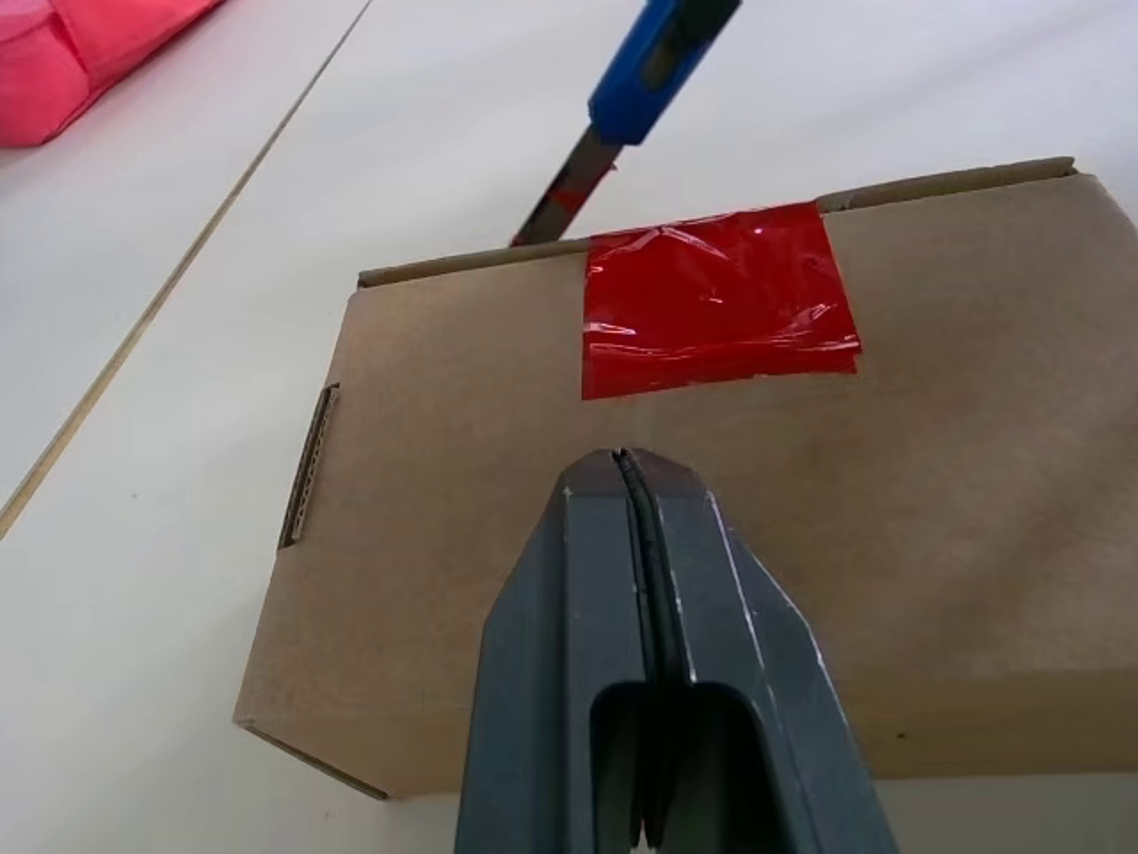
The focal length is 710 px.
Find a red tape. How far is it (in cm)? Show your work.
Pixel: (737, 294)
Endpoints: (586, 312), (842, 286)
Apparent size = √((842 − 586)² + (312 − 286)²) = 257 px
Actual size ≈ 4.4 cm
Depth = focal length × actual size / apparent size = 710 × 4.4 / 257 = 12.2 cm
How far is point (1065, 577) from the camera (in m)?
0.081
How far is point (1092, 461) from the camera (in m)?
0.089
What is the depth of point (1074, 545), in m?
0.083
